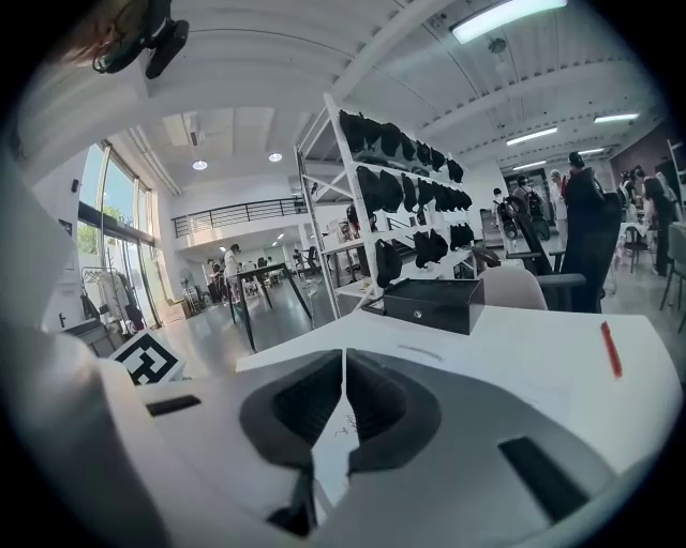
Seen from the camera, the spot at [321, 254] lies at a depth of 130.0 cm.
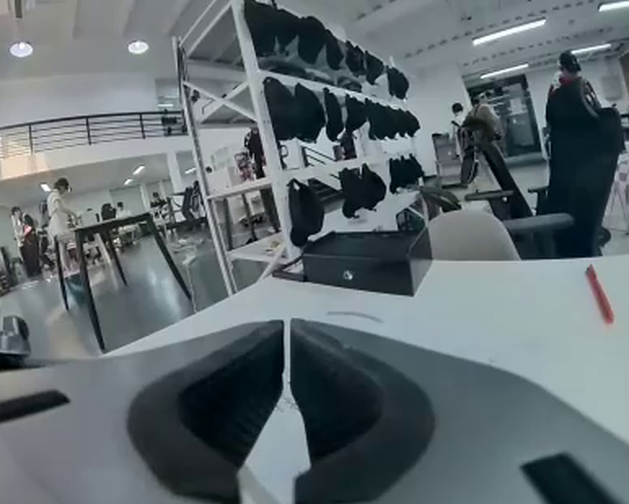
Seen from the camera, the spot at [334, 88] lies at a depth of 113.1 cm.
